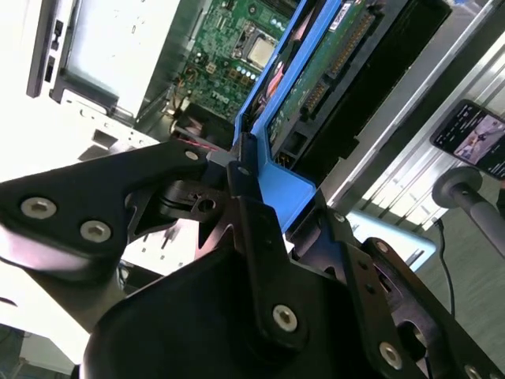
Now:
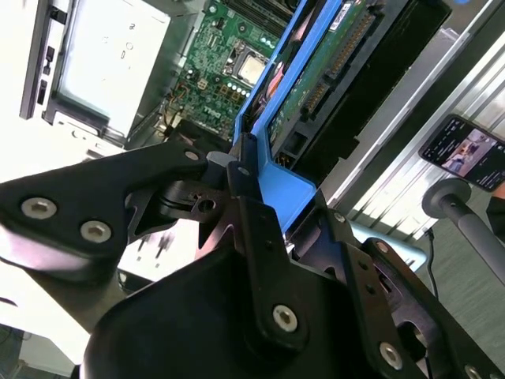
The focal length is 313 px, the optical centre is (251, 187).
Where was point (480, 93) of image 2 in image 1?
[495, 77]
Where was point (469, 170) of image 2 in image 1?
[480, 158]
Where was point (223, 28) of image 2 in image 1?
[233, 10]
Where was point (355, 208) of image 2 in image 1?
[364, 197]
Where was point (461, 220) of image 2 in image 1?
[474, 208]
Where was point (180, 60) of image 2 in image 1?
[188, 43]
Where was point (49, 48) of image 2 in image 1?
[57, 22]
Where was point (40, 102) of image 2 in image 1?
[48, 79]
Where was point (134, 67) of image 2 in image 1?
[145, 43]
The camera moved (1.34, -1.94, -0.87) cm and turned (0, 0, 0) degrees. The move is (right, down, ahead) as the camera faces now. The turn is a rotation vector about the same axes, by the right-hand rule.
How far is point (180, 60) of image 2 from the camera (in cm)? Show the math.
In image 1: (188, 43)
Lens distortion: small
Corrected for the turn = (188, 43) rotated by (0, 0, 0) degrees = (188, 43)
Shift in y = 43 − 60 = -17 px
Pixels from centre = 43 − 187 = -144 px
Depth = (focal length × move down − pixels from centre × move ahead) ÷ shift = (313 × (-1.94) − (-144) × (-0.87)) ÷ (-17) = (-607.22 − 125.28) ÷ (-17) = -732.5 ÷ (-17) = 43.1 cm
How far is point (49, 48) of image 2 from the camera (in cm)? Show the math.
In image 1: (57, 22)
Lens distortion: small
Corrected for the turn = (57, 22) rotated by (0, 0, 0) degrees = (57, 22)
Shift in y = 22 − 48 = -26 px
Pixels from centre = 22 − 187 = -165 px
Depth = (focal length × move down − pixels from centre × move ahead) ÷ shift = (313 × (-1.94) − (-165) × (-0.87)) ÷ (-26) = (-607.22 − 143.55) ÷ (-26) = -750.77 ÷ (-26) = 28.9 cm
